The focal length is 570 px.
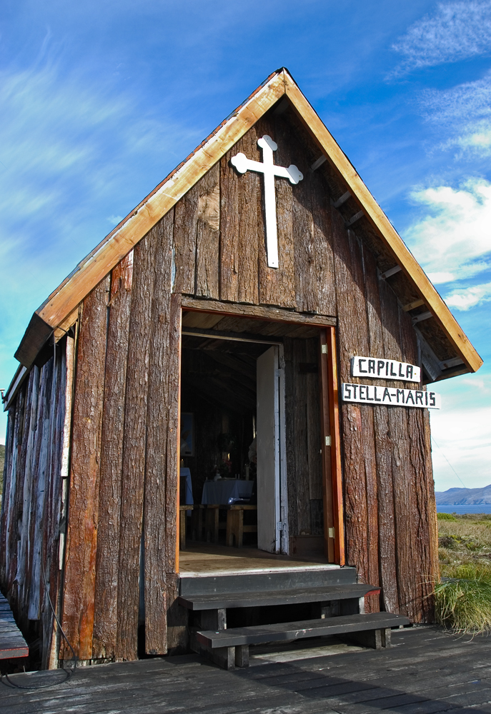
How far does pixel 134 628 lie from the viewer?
174 inches

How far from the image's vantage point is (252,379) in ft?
28.9

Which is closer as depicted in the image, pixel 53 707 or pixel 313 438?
pixel 53 707

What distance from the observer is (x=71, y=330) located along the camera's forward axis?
15.3ft

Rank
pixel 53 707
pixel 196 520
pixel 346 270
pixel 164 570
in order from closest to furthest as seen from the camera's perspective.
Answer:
pixel 53 707 < pixel 164 570 < pixel 346 270 < pixel 196 520

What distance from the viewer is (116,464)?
464 centimetres

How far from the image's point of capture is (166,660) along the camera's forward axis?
169 inches

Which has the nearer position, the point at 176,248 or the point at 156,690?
the point at 156,690

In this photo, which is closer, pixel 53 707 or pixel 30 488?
pixel 53 707

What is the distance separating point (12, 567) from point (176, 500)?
327 centimetres

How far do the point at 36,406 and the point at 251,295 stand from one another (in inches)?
109

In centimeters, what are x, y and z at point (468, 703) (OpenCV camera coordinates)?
(131, 204, 337)

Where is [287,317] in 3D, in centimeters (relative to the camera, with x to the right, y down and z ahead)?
(41, -39, 561)

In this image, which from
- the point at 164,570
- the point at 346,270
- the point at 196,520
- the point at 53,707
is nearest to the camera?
the point at 53,707

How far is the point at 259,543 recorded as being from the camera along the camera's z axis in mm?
6953

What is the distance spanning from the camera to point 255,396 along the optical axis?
930cm

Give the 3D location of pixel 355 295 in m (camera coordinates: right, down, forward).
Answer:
(1.15, -0.64, 5.96)

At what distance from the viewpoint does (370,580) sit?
5.41 m

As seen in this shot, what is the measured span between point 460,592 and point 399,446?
1.46 metres

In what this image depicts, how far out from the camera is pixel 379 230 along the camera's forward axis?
5.72 metres

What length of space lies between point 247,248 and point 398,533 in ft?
10.4

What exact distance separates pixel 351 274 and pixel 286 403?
1722mm

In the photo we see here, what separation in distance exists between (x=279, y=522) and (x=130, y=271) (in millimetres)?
3259
